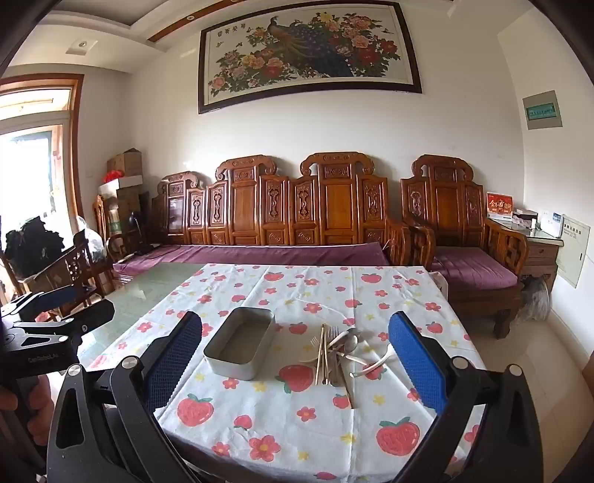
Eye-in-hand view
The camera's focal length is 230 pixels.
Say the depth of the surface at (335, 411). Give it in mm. 342 mm.
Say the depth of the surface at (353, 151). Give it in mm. 1483 mm.
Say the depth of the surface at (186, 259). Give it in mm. 1483 mm.
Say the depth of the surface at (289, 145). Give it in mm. 1573 mm.
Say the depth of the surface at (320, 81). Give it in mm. 1334 mm.
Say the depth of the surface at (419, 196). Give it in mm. 1404 mm.
